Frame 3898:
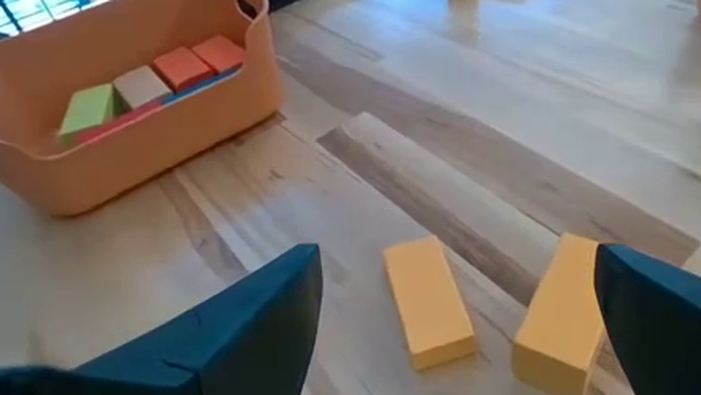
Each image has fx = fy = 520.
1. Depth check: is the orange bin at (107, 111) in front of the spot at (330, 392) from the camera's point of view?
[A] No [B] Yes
[A] No
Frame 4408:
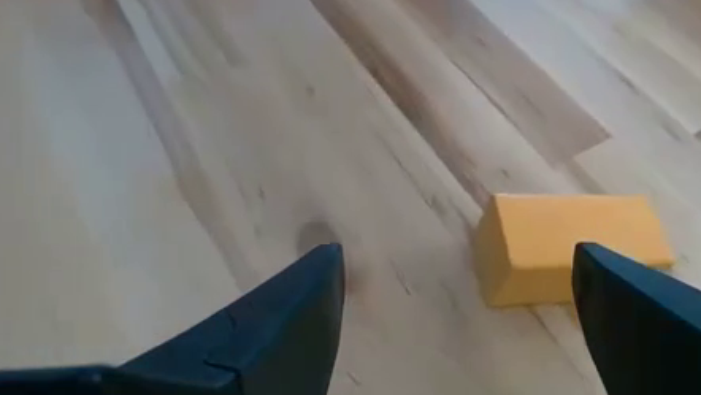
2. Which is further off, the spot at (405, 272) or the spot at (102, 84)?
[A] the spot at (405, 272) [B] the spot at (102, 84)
[B] the spot at (102, 84)
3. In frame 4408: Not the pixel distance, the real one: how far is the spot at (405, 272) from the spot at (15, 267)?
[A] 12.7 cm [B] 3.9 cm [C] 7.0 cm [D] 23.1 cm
[A] 12.7 cm
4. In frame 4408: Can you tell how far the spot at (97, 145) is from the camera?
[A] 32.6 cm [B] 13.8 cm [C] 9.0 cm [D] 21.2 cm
[D] 21.2 cm
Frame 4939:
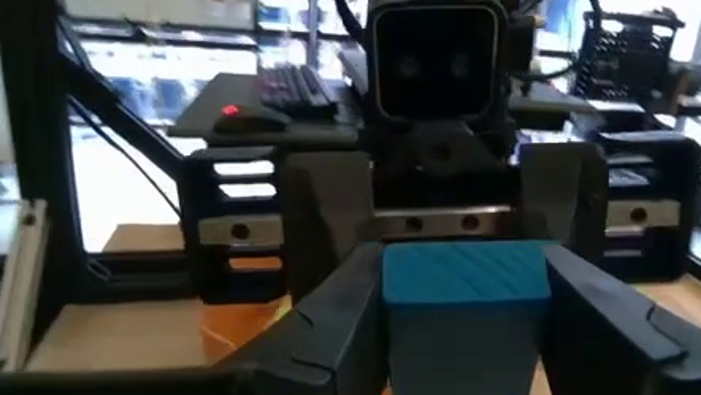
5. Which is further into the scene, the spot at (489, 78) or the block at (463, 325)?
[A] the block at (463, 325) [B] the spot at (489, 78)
[B] the spot at (489, 78)
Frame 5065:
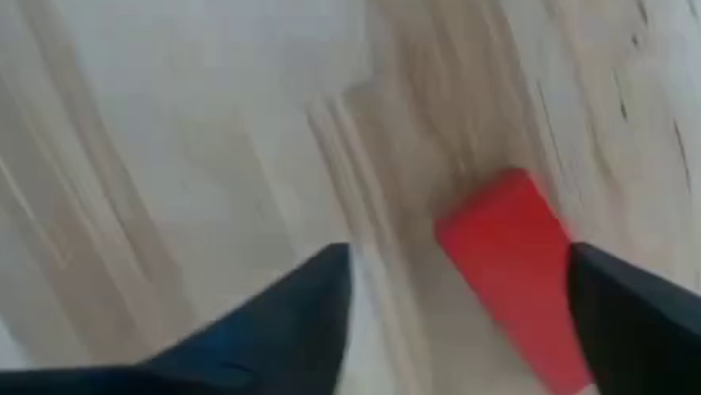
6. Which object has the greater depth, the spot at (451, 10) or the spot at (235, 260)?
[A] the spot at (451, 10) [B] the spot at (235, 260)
[B] the spot at (235, 260)
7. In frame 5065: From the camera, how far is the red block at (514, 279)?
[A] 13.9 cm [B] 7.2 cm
[A] 13.9 cm
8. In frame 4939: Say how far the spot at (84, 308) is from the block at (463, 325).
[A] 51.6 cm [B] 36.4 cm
[A] 51.6 cm
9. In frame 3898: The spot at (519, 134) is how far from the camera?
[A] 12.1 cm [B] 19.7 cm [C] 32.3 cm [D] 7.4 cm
[C] 32.3 cm
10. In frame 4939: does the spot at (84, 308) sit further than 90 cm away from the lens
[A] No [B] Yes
[A] No
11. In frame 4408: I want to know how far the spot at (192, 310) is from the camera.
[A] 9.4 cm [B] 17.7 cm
[B] 17.7 cm
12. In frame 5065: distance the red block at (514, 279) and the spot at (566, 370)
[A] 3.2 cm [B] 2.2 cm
[A] 3.2 cm
